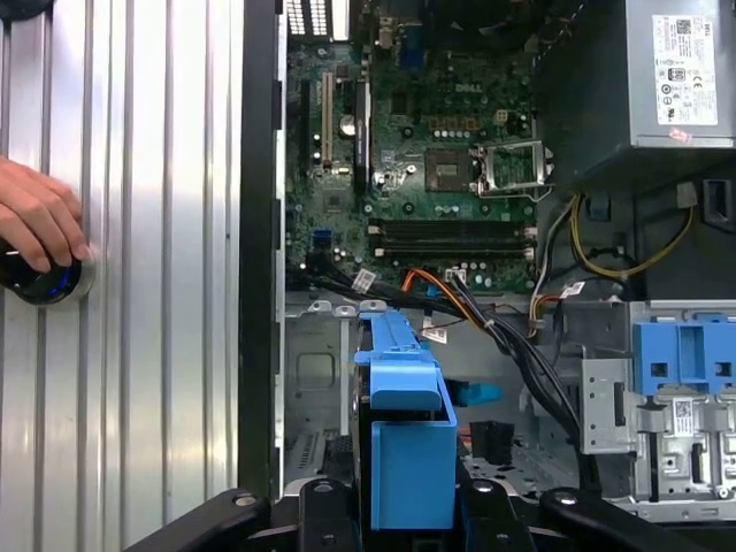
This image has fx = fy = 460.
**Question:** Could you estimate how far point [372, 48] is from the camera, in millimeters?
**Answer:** 432

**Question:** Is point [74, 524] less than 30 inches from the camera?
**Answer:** yes

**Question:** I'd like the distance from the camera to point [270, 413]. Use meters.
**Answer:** 0.273

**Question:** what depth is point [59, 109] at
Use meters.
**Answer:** 0.449

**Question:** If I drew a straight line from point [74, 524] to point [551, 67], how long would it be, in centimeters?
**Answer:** 62.5

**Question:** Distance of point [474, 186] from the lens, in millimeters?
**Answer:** 441

